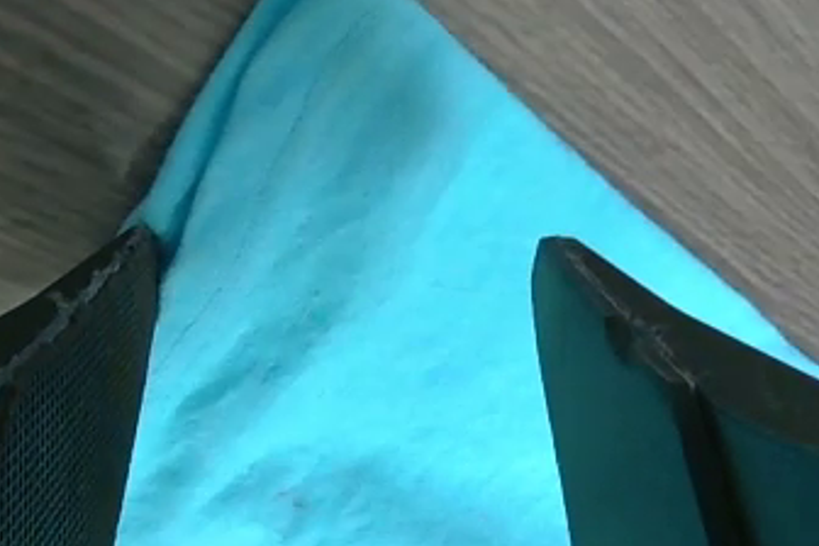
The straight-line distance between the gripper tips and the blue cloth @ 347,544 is 3.3 inches.
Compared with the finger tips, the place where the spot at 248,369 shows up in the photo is lower.
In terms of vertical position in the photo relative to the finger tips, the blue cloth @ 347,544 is further down.
